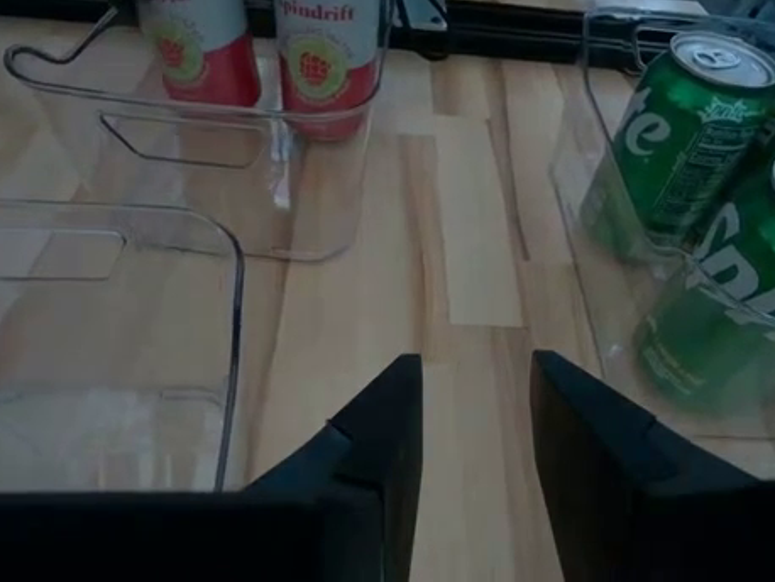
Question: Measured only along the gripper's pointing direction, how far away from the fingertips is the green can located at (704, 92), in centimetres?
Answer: around 17.9 centimetres

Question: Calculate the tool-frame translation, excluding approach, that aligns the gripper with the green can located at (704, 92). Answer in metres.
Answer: right 0.127 metres / up 0.048 metres

